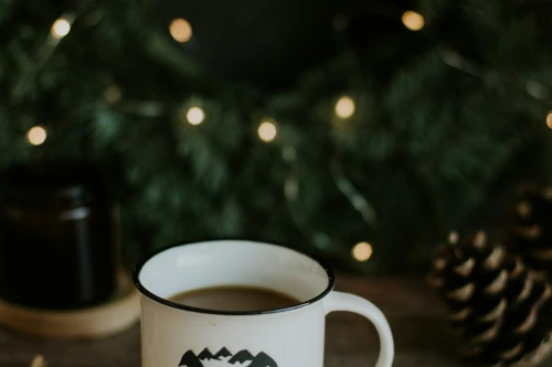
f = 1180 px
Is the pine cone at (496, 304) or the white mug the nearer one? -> The white mug.
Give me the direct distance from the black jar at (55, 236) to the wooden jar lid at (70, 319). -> Around 4.6 cm.
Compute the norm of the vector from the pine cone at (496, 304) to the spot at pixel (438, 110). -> Around 15.2 cm.
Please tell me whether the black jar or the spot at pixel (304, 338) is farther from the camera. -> The black jar.
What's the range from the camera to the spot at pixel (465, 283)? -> Around 58.6 cm.
